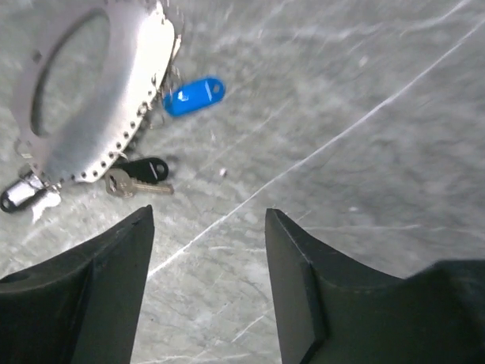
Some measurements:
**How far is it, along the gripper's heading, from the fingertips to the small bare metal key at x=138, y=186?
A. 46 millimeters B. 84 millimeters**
B.

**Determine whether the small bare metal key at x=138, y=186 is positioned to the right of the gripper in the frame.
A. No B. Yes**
A.

